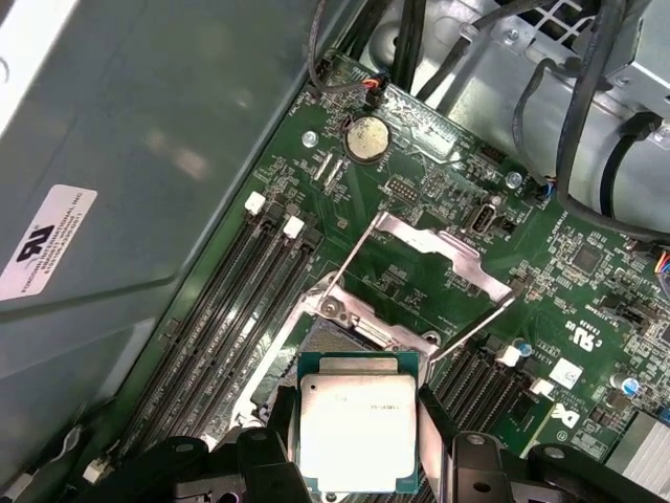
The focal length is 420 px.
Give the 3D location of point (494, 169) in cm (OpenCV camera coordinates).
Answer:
(8.0, -4.4, 20.4)

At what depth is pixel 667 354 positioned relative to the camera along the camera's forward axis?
20.6 cm

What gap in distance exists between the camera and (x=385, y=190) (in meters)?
0.204

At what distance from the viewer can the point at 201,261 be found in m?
0.206

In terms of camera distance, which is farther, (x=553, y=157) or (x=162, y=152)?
(x=553, y=157)

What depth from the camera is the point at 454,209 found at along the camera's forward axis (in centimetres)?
20.5

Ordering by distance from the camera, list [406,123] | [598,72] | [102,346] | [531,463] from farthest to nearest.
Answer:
[406,123] > [102,346] > [598,72] > [531,463]

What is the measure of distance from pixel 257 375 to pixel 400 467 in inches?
3.46

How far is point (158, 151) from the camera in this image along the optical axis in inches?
4.66

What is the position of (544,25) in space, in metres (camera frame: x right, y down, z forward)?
(0.104, -0.115, 0.201)

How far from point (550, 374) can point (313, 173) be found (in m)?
0.156

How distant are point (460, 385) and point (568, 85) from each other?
0.543 feet

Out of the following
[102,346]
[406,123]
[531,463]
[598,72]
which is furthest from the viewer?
[406,123]

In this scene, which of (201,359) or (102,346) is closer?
(102,346)

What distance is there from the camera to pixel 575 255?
20.5 cm

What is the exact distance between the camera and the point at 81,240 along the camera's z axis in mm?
108

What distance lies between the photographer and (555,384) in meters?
0.208

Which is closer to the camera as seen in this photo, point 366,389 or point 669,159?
point 366,389

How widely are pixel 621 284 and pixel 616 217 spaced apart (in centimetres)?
3.6

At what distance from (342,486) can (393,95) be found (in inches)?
6.78

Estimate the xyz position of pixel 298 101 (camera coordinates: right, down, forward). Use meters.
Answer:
(-0.017, -0.078, 0.203)

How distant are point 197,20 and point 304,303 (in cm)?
13.3

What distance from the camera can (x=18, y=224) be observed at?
0.274ft
